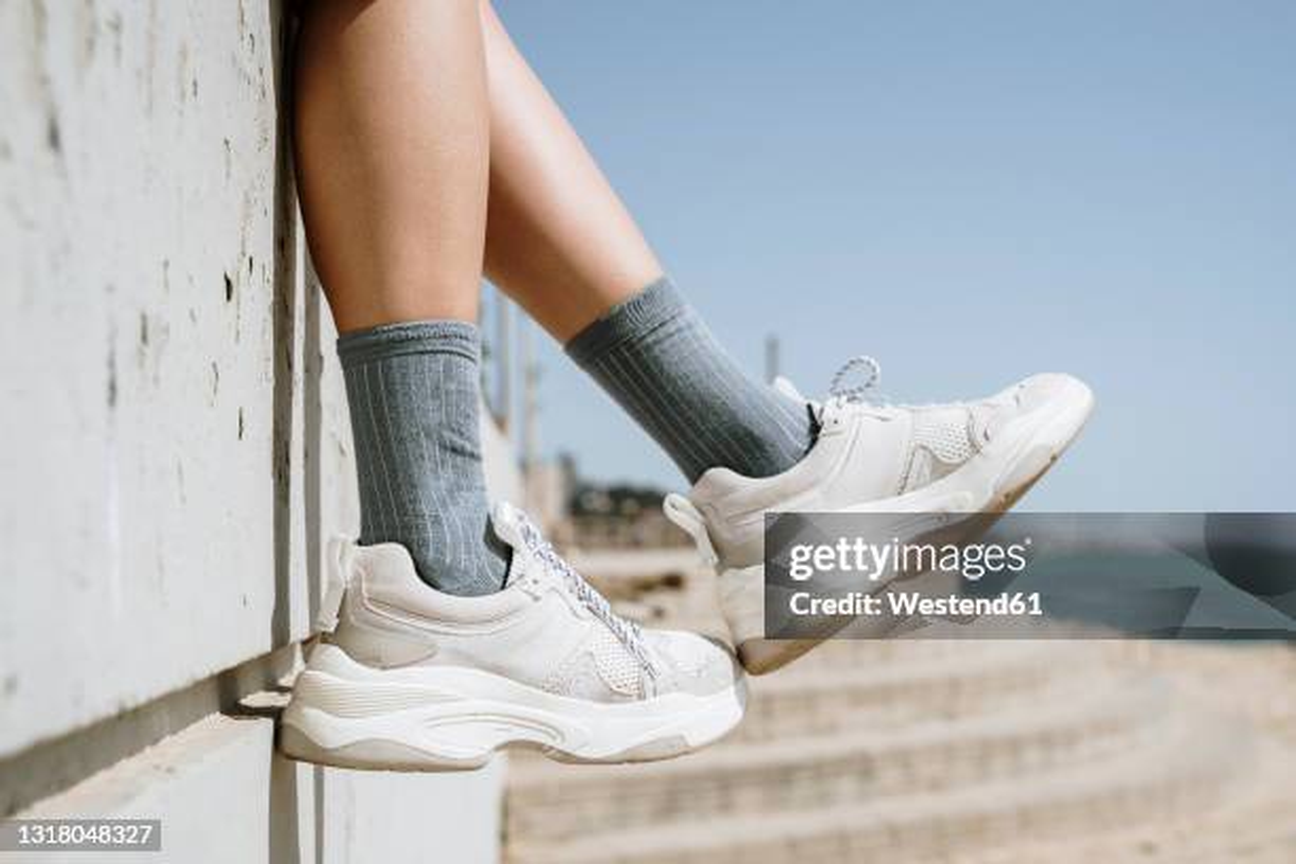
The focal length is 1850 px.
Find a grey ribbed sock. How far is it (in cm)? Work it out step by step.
Position in the image: (424, 450)
Edges: (394, 325), (456, 594)
Size in pixels = √((456 − 394)² + (594 − 325)²) = 276 px
Physical size ≈ 16.7 cm
Distance = focal length × physical size ÷ size in pixels = 1850 × 16.7 ÷ 276 = 111.9 cm
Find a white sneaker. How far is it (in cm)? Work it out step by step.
Position in the image: (496, 670)
Edges: (310, 661), (742, 682)
Size in pixels = √((742 − 310)² + (682 − 661)²) = 433 px
Physical size ≈ 26.6 cm
Distance = focal length × physical size ÷ size in pixels = 1850 × 26.6 ÷ 433 = 113.6 cm
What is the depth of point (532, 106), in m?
1.24
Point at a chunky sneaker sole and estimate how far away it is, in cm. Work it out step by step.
Position in the image: (479, 721)
Edges: (284, 712), (733, 725)
Size in pixels = √((733 − 284)² + (725 − 712)²) = 449 px
Physical size ≈ 27.1 cm
Distance = focal length × physical size ÷ size in pixels = 1850 × 27.1 ÷ 449 = 111.7 cm
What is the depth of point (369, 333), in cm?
110.7
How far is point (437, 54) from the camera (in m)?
1.09
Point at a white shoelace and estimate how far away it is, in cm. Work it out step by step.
Position in the image: (587, 596)
Edges: (519, 515), (655, 676)
Size in pixels = √((655 − 519)² + (676 − 515)²) = 211 px
Physical size ≈ 13.9 cm
Distance = focal length × physical size ÷ size in pixels = 1850 × 13.9 ÷ 211 = 121.9 cm
